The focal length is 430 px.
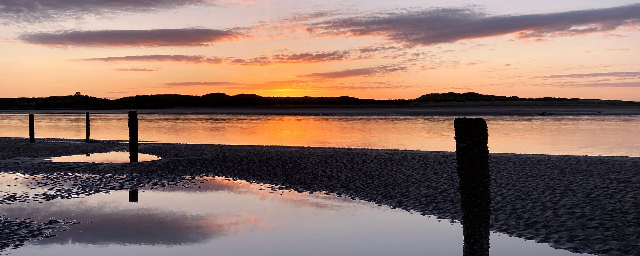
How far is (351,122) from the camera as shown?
60.3 metres

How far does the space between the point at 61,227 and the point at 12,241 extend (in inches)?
39.9

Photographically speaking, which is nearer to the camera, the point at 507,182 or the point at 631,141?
the point at 507,182

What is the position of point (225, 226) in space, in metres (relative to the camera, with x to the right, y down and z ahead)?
(-2.17, 2.25, 9.92)

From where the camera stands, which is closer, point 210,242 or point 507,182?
point 210,242

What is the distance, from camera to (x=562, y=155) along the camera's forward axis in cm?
2088

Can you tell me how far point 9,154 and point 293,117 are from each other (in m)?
57.1

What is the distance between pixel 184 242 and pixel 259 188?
549 centimetres

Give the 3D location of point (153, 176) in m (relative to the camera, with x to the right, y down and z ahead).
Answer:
(-6.17, 1.81, 16.12)

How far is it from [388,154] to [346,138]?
14.0 metres

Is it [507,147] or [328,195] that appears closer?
[328,195]

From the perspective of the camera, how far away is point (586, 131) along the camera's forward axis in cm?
3826

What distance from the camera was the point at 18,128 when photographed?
169 feet

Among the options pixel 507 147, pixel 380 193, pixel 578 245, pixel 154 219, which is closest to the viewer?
pixel 578 245

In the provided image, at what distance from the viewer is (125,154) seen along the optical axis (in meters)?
23.1

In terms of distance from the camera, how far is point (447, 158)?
61.2 ft

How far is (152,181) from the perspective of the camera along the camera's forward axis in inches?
604

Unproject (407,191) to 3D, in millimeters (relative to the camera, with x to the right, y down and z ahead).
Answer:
(2584, 1878, 12721)

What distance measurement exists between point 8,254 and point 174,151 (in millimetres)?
16070

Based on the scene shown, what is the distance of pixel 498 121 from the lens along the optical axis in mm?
54549

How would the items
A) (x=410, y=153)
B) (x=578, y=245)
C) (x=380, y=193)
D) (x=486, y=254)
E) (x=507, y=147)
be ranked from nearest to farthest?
(x=486, y=254) < (x=578, y=245) < (x=380, y=193) < (x=410, y=153) < (x=507, y=147)

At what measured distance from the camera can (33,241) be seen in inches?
342

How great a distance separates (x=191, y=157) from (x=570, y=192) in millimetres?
16302
